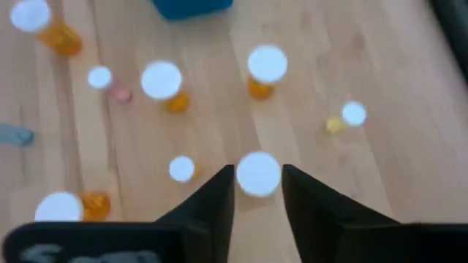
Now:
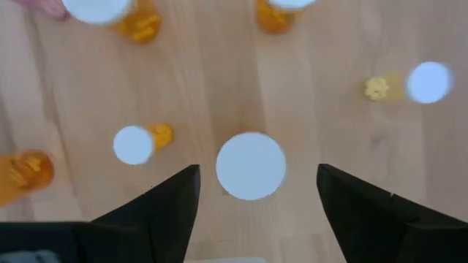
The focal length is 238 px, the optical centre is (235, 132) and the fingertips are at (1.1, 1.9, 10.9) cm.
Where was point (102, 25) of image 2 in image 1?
[161, 100]
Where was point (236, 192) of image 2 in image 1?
[251, 189]
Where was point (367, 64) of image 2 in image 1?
[324, 112]
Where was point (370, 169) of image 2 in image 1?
[342, 180]
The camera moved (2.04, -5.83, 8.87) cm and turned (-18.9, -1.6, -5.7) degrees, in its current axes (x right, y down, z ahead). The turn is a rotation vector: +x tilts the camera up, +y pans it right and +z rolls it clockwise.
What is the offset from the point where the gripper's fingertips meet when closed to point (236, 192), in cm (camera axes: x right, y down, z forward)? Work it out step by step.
Match in image 1: (251, 189)
Lens distortion: small
Corrected for the turn = (251, 189) rotated by (18.9, 1.6, 5.7) degrees = (256, 111)
Disparity in y = 111 - 192 = -81 px
Pixels from centre = 111 - 132 = -21 px
Depth = (focal length * move down - pixels from centre * move ahead) / disparity = (238 * (-5.83) - (-21) * 8.87) / (-81) = (-1387.54 - (-186.27)) / (-81) = -1201.27 / (-81) = 14.8 cm
Right of the camera = (x - centre x) * depth / focal length = (236 - 235) * 14.8 / 238 = 0.1 cm
Down from the camera = (y - centre y) * depth / focal length = (192 - 132) * 14.8 / 238 = 3.7 cm
Offset = (right, down, depth) - fingertips = (0.1, 3.7, 14.8) - (1.1, 1.9, 10.9) = (-1.0, 1.8, 3.9) cm
Between the fingers? no
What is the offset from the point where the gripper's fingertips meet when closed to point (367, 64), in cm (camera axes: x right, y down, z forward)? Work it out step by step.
Match in image 1: (324, 112)
Lens distortion: small
Corrected for the turn = (324, 112) rotated by (18.9, 1.6, 5.7) degrees = (345, 38)
Disparity in y = 38 - 64 = -26 px
Pixels from centre = 38 - 132 = -94 px
Depth = (focal length * move down - pixels from centre * move ahead) / disparity = (238 * (-5.83) - (-94) * 8.87) / (-26) = (-1387.54 - (-833.78)) / (-26) = -553.76 / (-26) = 21.3 cm
Right of the camera ~ 11.9 cm
Down from the camera ~ -6.2 cm
Offset = (right, down, depth) - fingertips = (11.9, -6.2, 21.3) - (1.1, 1.9, 10.9) = (10.8, -8.1, 10.4) cm
Between the fingers? no
